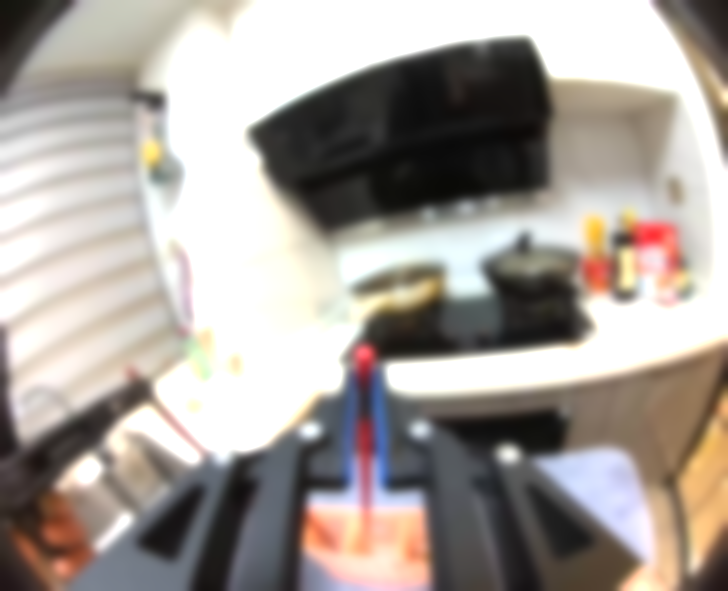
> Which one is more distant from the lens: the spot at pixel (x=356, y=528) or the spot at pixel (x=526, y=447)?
spot at pixel (x=526, y=447)
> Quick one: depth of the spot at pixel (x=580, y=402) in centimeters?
50.8
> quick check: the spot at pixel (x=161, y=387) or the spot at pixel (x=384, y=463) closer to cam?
spot at pixel (x=384, y=463)
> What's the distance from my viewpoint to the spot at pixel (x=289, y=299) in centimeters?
92.1
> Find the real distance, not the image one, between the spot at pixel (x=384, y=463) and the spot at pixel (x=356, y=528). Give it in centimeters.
31.5
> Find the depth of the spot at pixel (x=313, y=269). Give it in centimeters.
107.3
